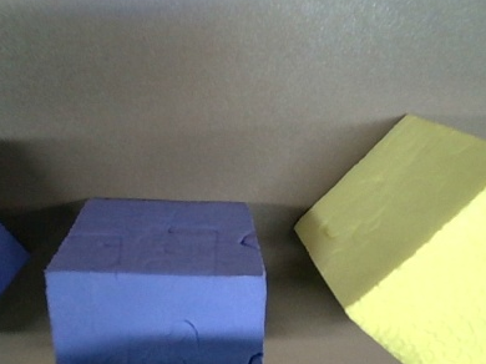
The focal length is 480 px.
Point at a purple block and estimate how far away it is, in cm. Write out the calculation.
Pixel: (158, 316)
Edge pixels: (50, 318), (264, 320)
Size in the image = √((264 − 50)² + (320 − 318)²) = 214 px
Real size ≈ 5.9 cm
Distance = focal length × real size / size in the image = 480 × 5.9 / 214 = 13.2 cm
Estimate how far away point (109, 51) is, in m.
0.163
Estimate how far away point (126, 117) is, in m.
0.171
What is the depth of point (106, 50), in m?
0.162
